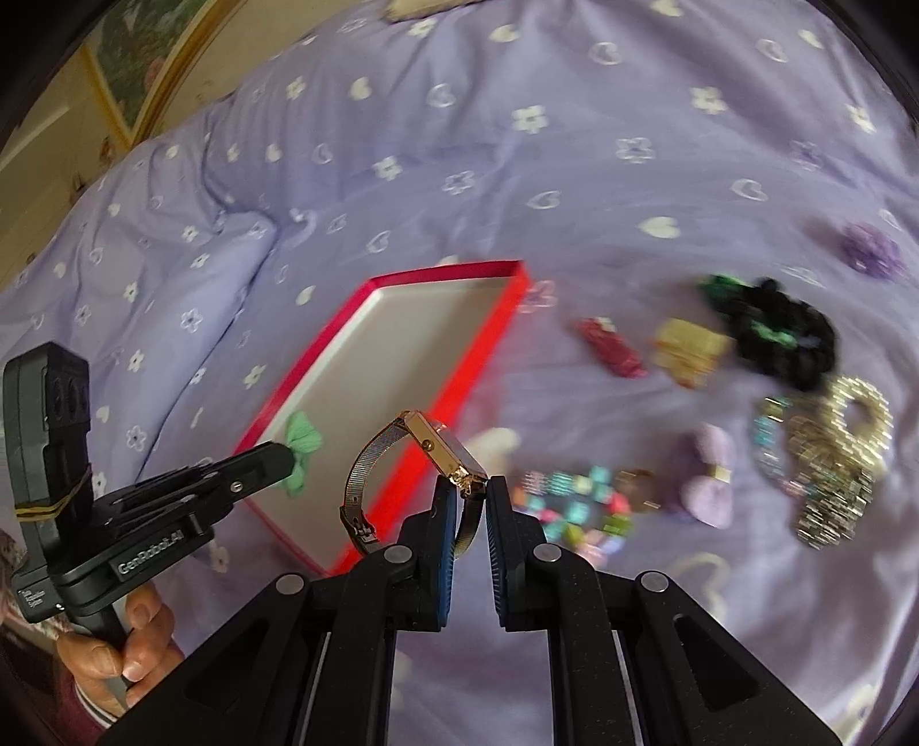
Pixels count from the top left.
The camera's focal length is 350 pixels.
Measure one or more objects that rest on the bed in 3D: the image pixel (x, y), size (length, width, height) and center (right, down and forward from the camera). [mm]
1. purple scrunchie: [693, 492]; [46, 35, 22]; [118, 50, 137] mm

